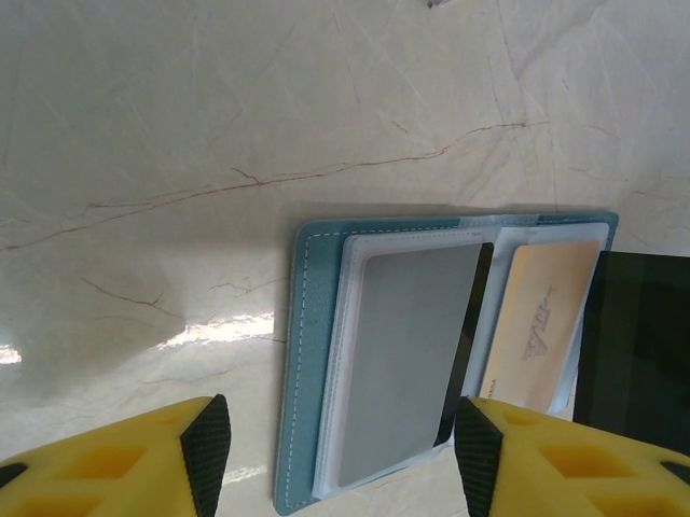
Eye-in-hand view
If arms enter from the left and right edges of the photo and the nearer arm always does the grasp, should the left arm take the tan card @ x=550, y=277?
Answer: No
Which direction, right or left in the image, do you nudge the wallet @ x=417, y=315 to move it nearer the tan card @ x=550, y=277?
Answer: Right
